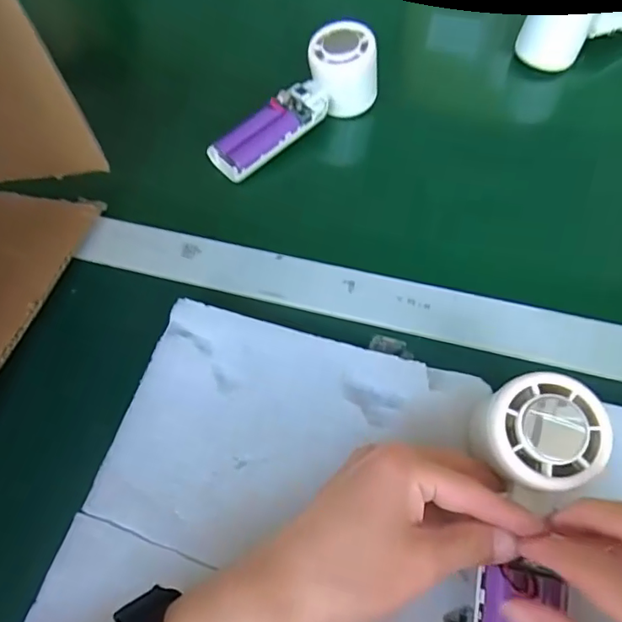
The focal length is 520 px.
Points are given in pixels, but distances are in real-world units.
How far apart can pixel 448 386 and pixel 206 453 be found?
0.152 m

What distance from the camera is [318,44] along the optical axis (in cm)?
43.8

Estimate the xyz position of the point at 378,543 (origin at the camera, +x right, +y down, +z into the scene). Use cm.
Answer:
(2.9, 9.8, 21.8)

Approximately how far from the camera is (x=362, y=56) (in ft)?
1.398

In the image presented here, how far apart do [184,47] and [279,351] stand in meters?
1.257

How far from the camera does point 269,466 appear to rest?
0.983 ft

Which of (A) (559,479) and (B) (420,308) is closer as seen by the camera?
(A) (559,479)

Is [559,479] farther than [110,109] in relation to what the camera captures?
No

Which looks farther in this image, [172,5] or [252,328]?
[172,5]

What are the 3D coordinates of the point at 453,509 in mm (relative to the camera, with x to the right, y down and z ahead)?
(65, 91, 238)

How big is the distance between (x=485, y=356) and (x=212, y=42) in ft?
4.235

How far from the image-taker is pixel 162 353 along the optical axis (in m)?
0.331

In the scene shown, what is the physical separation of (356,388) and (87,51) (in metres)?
1.275

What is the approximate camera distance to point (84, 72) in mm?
1279

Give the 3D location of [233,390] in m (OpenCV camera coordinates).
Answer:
(-0.048, 0.049, 0.322)

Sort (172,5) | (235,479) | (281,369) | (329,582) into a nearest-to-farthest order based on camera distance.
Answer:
1. (329,582)
2. (235,479)
3. (281,369)
4. (172,5)

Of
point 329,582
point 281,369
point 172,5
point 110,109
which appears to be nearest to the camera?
point 329,582

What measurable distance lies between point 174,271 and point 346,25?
253 mm

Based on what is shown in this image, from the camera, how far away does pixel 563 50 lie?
0.479 metres

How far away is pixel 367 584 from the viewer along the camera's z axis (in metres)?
0.213

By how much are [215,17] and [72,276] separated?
1166mm

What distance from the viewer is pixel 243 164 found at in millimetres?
421

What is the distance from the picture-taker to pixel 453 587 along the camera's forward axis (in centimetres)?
26.8
